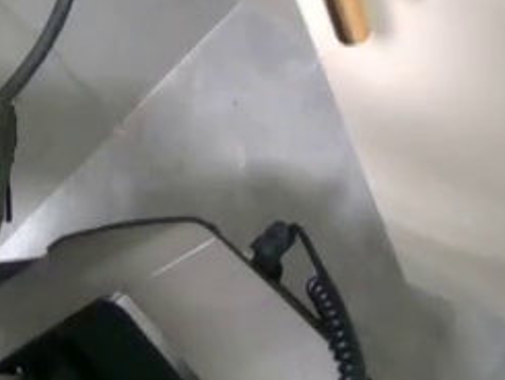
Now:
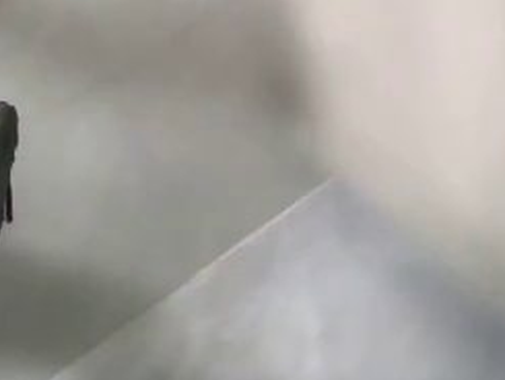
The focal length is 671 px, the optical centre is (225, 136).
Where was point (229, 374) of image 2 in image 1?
[205, 156]
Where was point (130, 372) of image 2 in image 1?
[111, 175]
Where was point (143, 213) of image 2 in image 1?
[70, 14]
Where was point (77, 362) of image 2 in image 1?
[59, 177]
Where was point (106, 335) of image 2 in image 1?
[78, 145]
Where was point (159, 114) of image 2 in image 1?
out of view
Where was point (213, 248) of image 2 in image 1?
[163, 34]
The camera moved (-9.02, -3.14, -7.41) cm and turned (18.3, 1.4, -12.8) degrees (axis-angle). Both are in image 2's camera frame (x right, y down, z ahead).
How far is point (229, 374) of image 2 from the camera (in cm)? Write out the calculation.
Same point in image 1: (205, 156)
Lens distortion: small
With the camera's turn undone = (205, 156) rotated by (-18.3, -1.4, 12.8) degrees = (158, 371)
Shift in x = 158 - 229 = -71 px
Pixels from centre = 158 - 225 = -67 px
Depth = (focal length * move right - pixels from centre * move ahead) / shift = (671 * (-9.02) - (-67) * (-7.41)) / (-71) = (-6052.42 - 496.47) / (-71) = -6548.89 / (-71) = 92.2 cm
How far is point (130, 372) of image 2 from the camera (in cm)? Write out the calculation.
Same point in image 1: (111, 175)
Lens distortion: small
With the camera's turn undone = (111, 175) rotated by (-18.3, -1.4, 12.8) degrees = (54, 370)
Shift in x = 54 - 130 = -76 px
Pixels from centre = 54 - 225 = -171 px
Depth = (focal length * move right - pixels from centre * move ahead) / shift = (671 * (-9.02) - (-171) * (-7.41)) / (-76) = (-6052.42 - 1267.11) / (-76) = -7319.53 / (-76) = 96.3 cm
